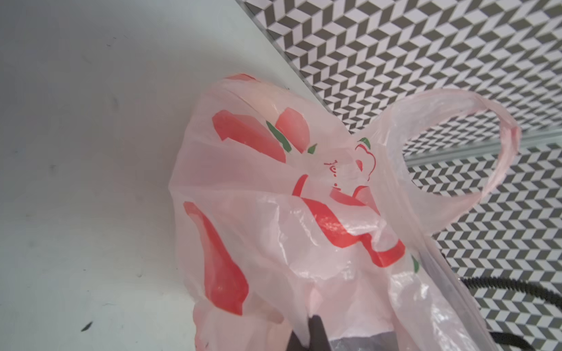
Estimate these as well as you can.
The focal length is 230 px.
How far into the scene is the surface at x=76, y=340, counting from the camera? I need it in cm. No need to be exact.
17 centimetres
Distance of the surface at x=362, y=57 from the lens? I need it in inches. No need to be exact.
17 inches
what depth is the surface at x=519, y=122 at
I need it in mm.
566 millimetres
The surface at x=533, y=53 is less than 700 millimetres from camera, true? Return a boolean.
True
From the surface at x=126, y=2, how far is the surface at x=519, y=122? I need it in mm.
826 millimetres
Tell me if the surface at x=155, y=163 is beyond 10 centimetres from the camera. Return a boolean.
True
